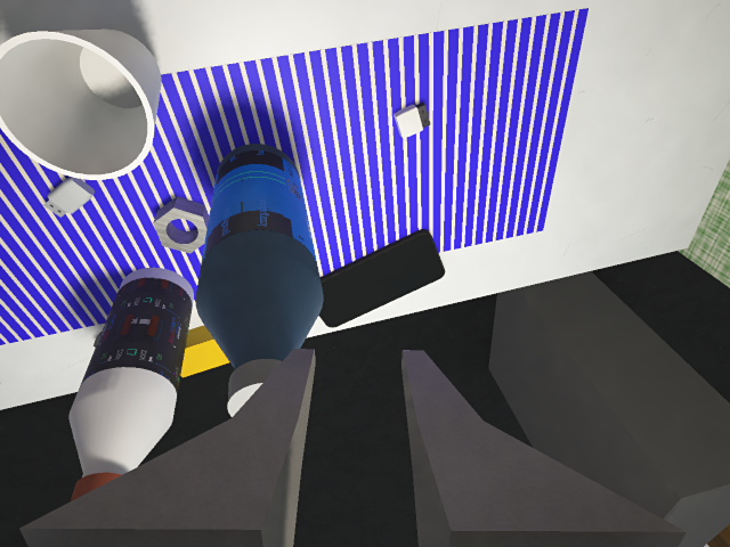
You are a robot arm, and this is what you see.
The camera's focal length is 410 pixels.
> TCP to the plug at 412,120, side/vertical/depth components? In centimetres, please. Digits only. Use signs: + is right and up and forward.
[+4.2, +4.4, +25.5]
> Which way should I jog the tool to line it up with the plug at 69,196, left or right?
left
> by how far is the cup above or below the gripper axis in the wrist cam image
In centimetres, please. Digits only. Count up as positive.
+6.1
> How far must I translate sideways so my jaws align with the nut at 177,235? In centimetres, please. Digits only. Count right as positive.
-15.7
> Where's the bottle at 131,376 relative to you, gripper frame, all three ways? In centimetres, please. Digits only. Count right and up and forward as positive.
[-15.7, -11.1, +12.9]
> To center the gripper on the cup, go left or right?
left
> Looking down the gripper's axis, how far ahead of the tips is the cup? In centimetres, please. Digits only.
19.1
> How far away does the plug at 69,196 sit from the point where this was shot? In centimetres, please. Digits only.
31.4
